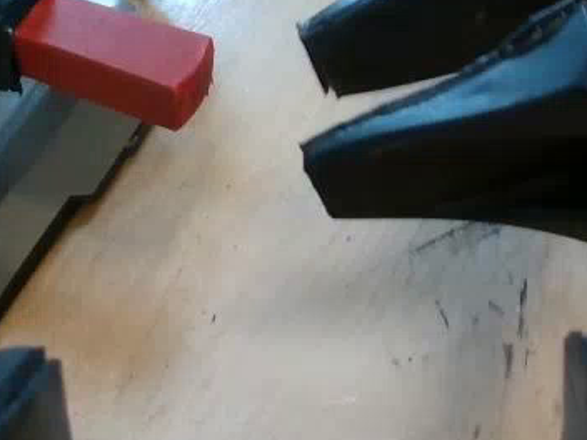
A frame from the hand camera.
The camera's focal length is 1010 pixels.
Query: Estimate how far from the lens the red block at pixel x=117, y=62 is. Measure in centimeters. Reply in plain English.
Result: The camera sees the red block at pixel x=117, y=62 at a depth of 24.3 centimeters.
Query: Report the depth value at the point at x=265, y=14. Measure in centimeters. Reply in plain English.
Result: The point at x=265, y=14 lies at roughly 48.2 centimeters from the camera.
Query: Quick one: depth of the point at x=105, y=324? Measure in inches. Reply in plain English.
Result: The camera is separated from the point at x=105, y=324 by 14.8 inches.
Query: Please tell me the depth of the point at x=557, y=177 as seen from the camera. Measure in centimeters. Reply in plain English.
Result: From the viewpoint of this photo, the point at x=557, y=177 is 22.3 centimeters away.
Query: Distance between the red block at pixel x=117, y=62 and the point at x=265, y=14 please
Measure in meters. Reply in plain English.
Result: The direct distance between the red block at pixel x=117, y=62 and the point at x=265, y=14 works out to 0.249 meters.
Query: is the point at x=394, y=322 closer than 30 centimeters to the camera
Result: Nope
